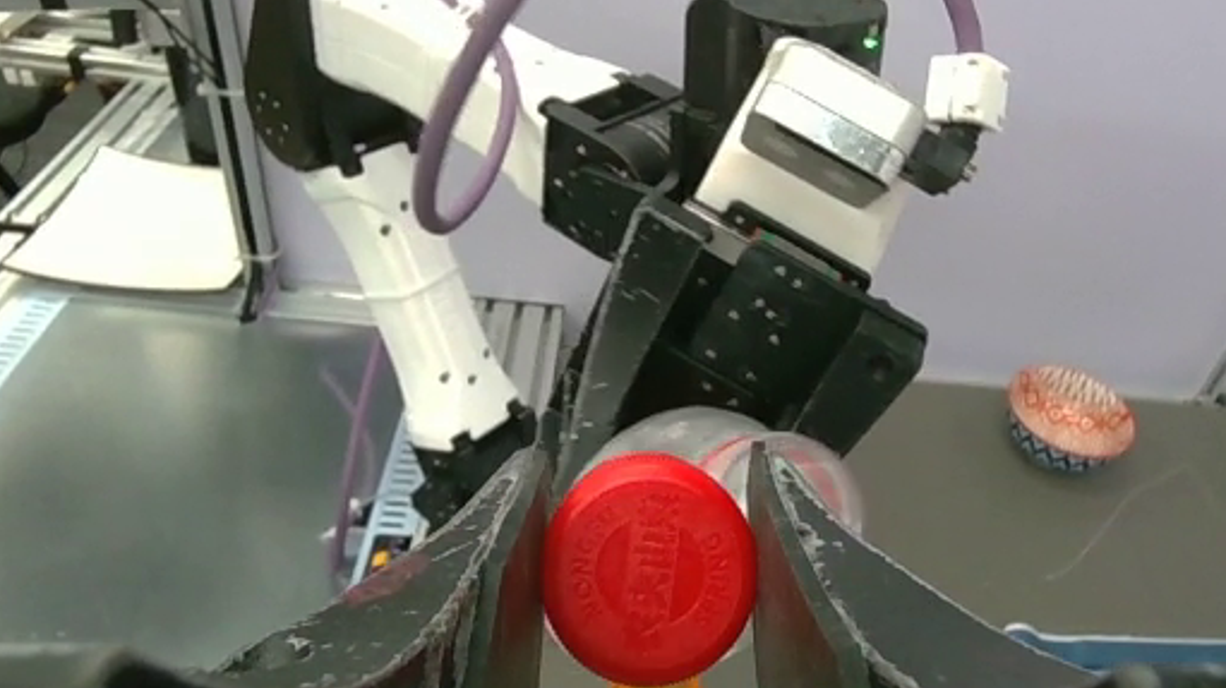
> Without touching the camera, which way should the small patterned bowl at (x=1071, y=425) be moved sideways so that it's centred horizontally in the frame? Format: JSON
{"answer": "left"}
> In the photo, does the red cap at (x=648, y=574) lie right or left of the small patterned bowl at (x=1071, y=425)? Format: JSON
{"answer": "left"}
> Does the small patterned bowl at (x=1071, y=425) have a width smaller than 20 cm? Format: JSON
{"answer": true}
